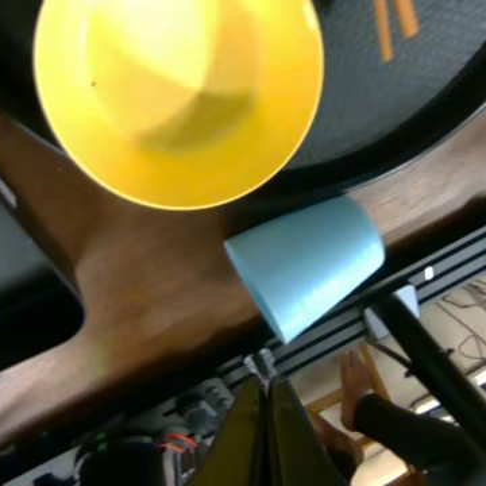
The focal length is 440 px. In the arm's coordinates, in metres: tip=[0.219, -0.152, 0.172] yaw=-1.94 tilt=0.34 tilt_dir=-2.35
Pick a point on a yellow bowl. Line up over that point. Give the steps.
Yellow bowl: at (178, 80)
Going straight down, the gripper lands at: (168, 131)
Offset right in the picture: about 0.008 m
Offset up in the picture: about 0.026 m
Picture right, in the arm's axes = (cos(yaw), sin(yaw)) = (cos(-1.94), sin(-1.94)) = (-0.361, -0.933)
Picture up, in the arm's axes = (-sin(yaw), cos(yaw)) = (0.933, -0.361)
Move = offset right * picture right + offset up * picture up = 0.008 * (-0.361, -0.933) + 0.026 * (0.933, -0.361) = (0.021, -0.017) m
Target = tip + move = (0.219, -0.152) + (0.021, -0.017) = (0.240, -0.169) m
Distance to move = sqrt(0.021^2 + (-0.017)^2) = 0.027 m
Lined up before the move (within 0.02 m)? 0.027 >= 0.02, so no
